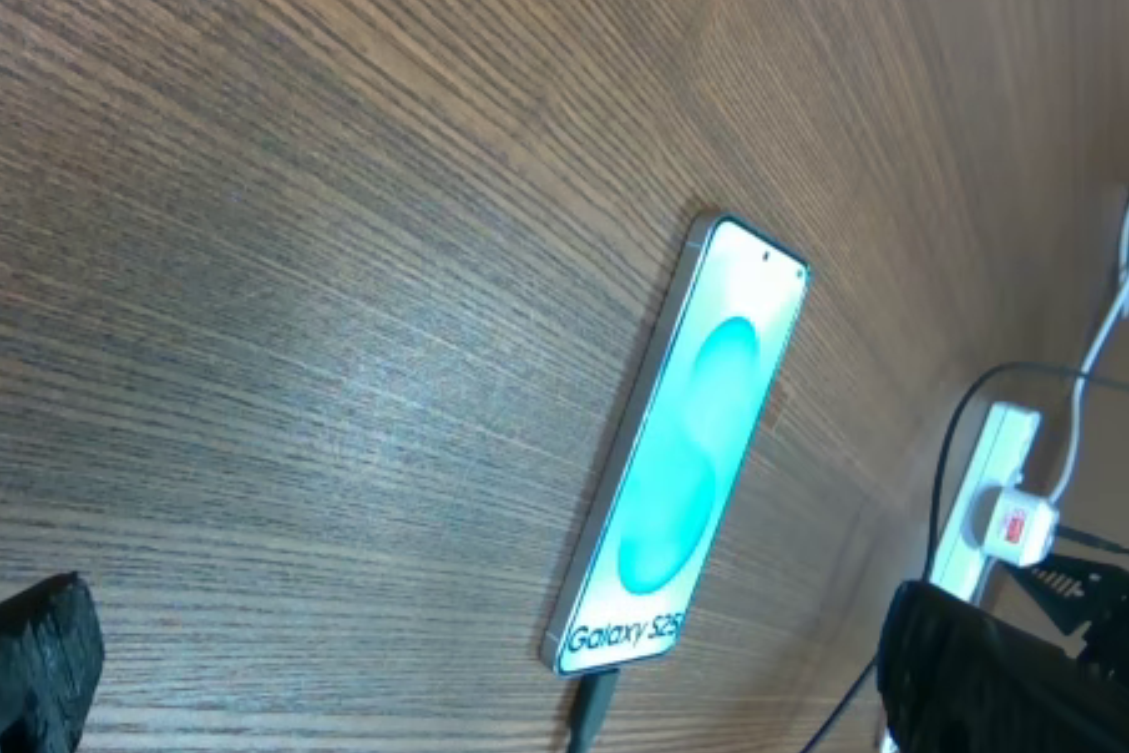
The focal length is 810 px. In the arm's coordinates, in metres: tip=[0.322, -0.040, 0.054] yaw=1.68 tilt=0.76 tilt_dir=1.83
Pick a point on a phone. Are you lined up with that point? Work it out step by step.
Phone: at (736, 295)
Going straight down, the gripper lands at: (218, 418)
Gap right in the image ≈ 0.162 m
Gap up in the image ≈ -0.010 m (measured parallel to the ground, though from here the point appears above the landing spot)
Image right, in the arm's axes = (cos(yaw), sin(yaw)) = (cos(1.68), sin(1.68)) = (-0.109, 0.994)
Image up, in the arm's axes = (-sin(yaw), cos(yaw)) = (-0.994, -0.109)
Move = gap right × image right + gap up × image up = 0.162 × (-0.109, 0.994) + (-0.010) × (-0.994, -0.109) = (-0.008, 0.162) m
New position = tip + move = (0.322, -0.040) + (-0.008, 0.162) = (0.314, 0.122) m
Length of the move = √((-0.008)² + 0.162²) = 0.162 m
Lined up (within 0.02 m)? 0.162 ≥ 0.02, so no
